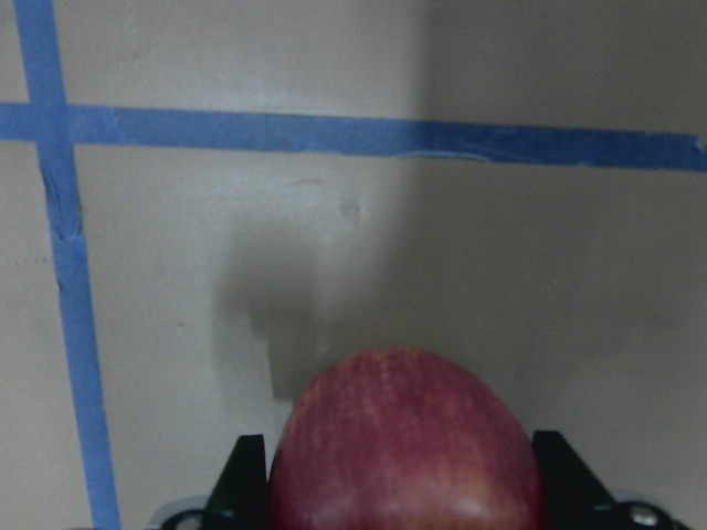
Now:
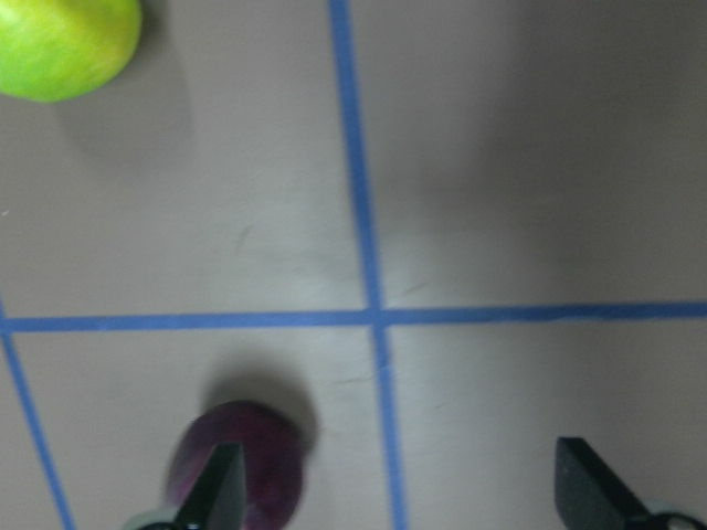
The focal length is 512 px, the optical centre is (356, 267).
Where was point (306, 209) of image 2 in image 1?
out of view
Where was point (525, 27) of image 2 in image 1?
out of view
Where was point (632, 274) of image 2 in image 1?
[526, 76]
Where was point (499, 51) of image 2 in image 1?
out of view
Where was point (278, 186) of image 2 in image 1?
out of view
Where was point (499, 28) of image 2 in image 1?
out of view
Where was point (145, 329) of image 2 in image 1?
out of view
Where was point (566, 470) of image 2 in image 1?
on the gripper
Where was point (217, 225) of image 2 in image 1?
out of view
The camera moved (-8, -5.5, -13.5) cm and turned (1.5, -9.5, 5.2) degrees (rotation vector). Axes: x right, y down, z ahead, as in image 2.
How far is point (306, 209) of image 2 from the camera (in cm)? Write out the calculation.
Match in image 1: out of view, so can't triangulate
Depth ≈ 27.4 cm
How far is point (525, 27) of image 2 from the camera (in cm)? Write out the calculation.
Match in image 1: out of view, so can't triangulate
Depth ≈ 23.4 cm
